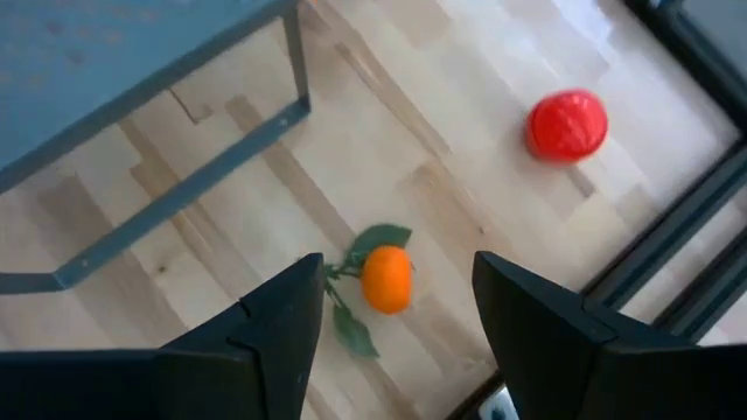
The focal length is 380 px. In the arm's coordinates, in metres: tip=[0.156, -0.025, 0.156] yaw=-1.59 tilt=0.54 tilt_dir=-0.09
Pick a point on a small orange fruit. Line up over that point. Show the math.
Small orange fruit: pixel (388, 274)
Where the gripper would land: (379, 273)
Gap right in the picture ≈ 0.005 m
Gap up in the picture ≈ -0.001 m
Picture right, in the arm's axes = (cos(yaw), sin(yaw)) = (cos(-1.59), sin(-1.59)) = (-0.019, -1.000)
Picture up, in the arm's axes = (-sin(yaw), cos(yaw)) = (1.000, -0.019)
Move = gap right * picture right + gap up * picture up = 0.005 * (-0.019, -1.000) + (-0.001) * (1.000, -0.019) = (-0.001, -0.005) m
New position = tip + move = (0.156, -0.025) + (-0.001, -0.005) = (0.155, -0.030) m
Length of the move = sqrt((-0.001)^2 + (-0.005)^2) = 0.005 m
Lined up before moving (within 0.02 m)? 0.005 < 0.02, so yes
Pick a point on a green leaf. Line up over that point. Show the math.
Green leaf: pixel (354, 336)
Where the gripper would land: (379, 273)
Gap right in the picture ≈ -0.016 m
Gap up in the picture ≈ -0.043 m
Picture right, in the arm's axes = (cos(yaw), sin(yaw)) = (cos(-1.59), sin(-1.59)) = (-0.019, -1.000)
Picture up, in the arm's axes = (-sin(yaw), cos(yaw)) = (1.000, -0.019)
Move = gap right * picture right + gap up * picture up = -0.016 * (-0.019, -1.000) + (-0.043) * (1.000, -0.019) = (-0.043, 0.017) m
New position = tip + move = (0.156, -0.025) + (-0.043, 0.017) = (0.113, -0.008) m
Length of the move = sqrt((-0.043)^2 + 0.017^2) = 0.046 m
Lined up before moving (within 0.02 m)? 0.046 >= 0.02, so no
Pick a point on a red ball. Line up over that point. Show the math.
Red ball: pixel (566, 123)
Where the gripper would land: (379, 273)
Gap right in the picture ≈ 0.135 m
Gap up in the picture ≈ 0.106 m
Picture right, in the arm's axes = (cos(yaw), sin(yaw)) = (cos(-1.59), sin(-1.59)) = (-0.019, -1.000)
Picture up, in the arm's axes = (-sin(yaw), cos(yaw)) = (1.000, -0.019)
Move = gap right * picture right + gap up * picture up = 0.135 * (-0.019, -1.000) + 0.106 * (1.000, -0.019) = (0.103, -0.137) m
New position = tip + move = (0.156, -0.025) + (0.103, -0.137) = (0.259, -0.162) m
Length of the move = sqrt(0.103^2 + (-0.137)^2) = 0.171 m
Lined up before moving (within 0.02 m)? 0.171 >= 0.02, so no
